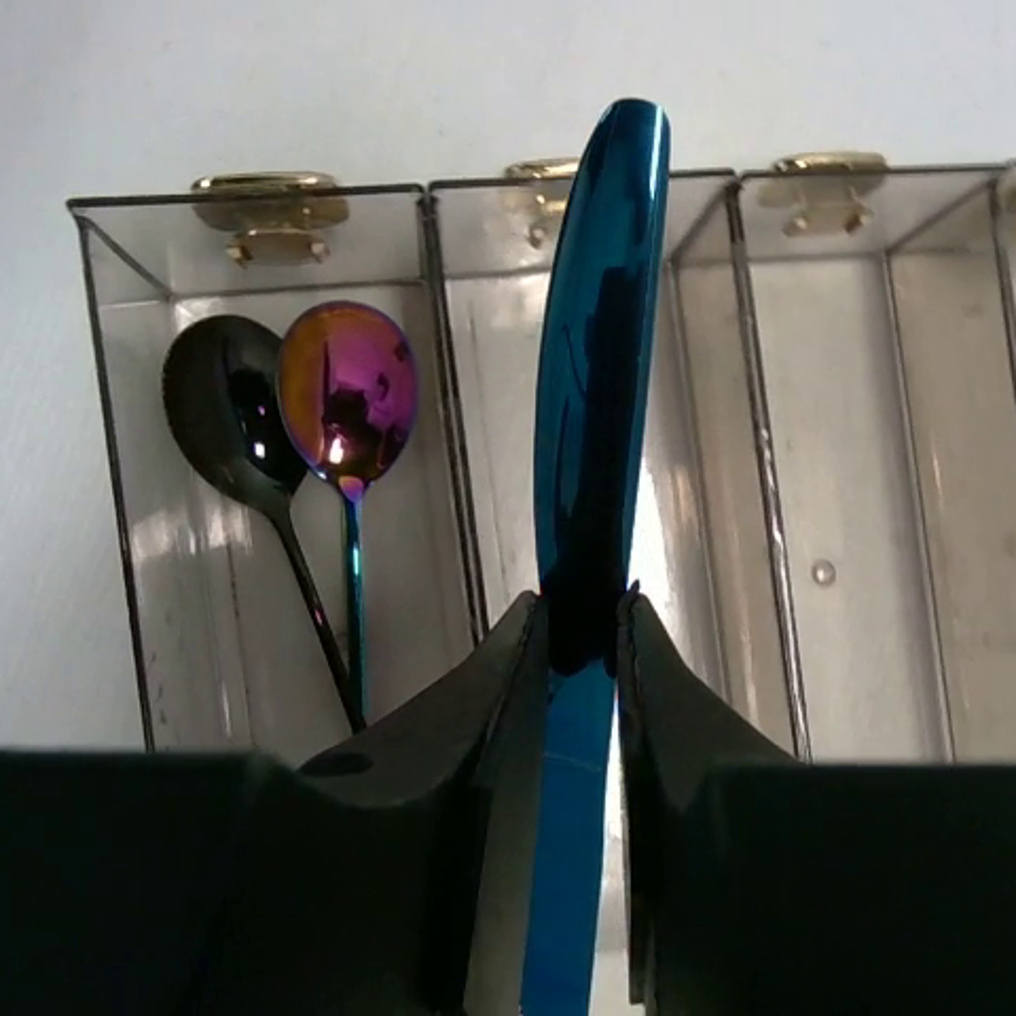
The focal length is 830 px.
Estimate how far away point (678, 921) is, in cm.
5.2
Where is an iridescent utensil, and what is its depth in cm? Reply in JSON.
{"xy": [346, 369], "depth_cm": 22.7}
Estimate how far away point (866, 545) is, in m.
0.288
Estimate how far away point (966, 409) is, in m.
0.265
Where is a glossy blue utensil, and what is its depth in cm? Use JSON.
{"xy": [608, 255], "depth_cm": 11.3}
